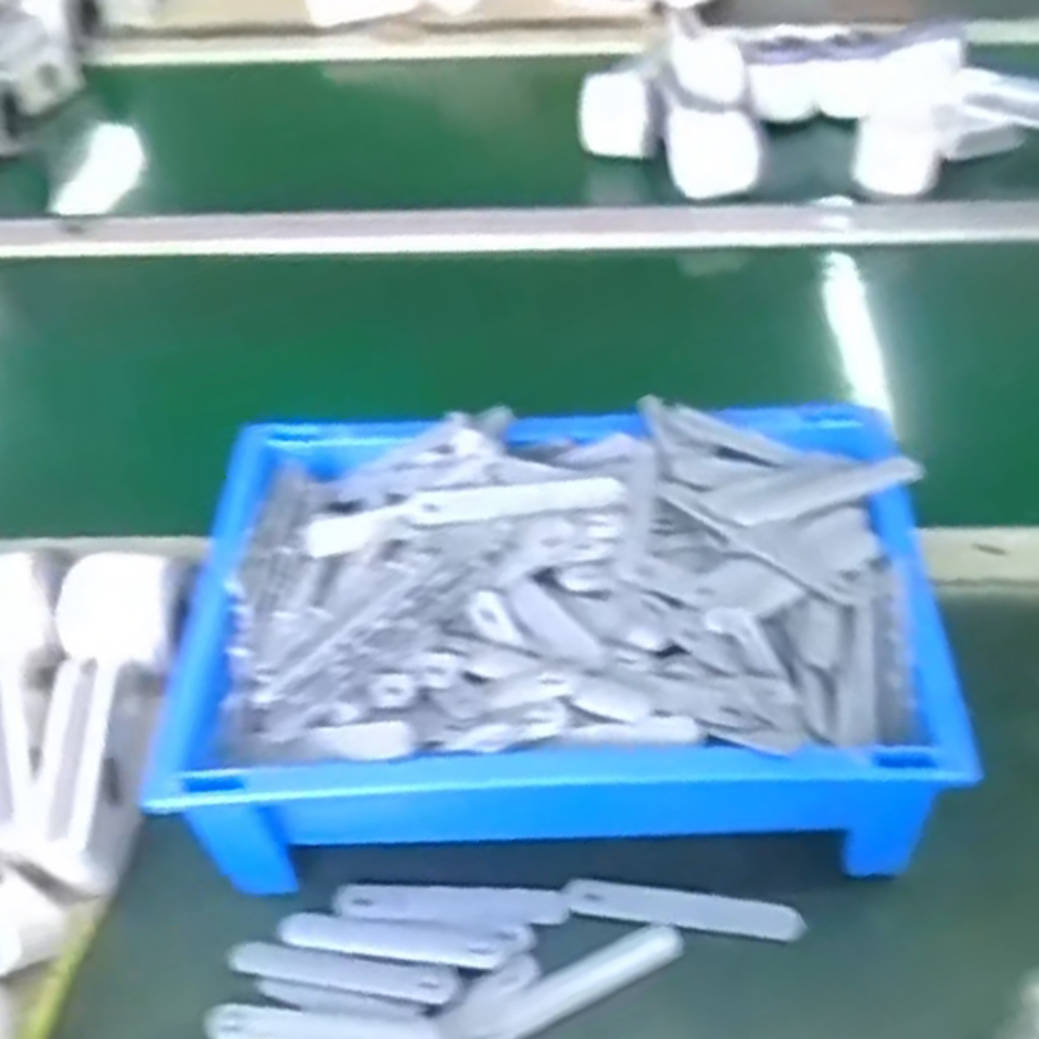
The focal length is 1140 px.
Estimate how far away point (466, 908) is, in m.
0.48
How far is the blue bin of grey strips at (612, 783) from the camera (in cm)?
51.1
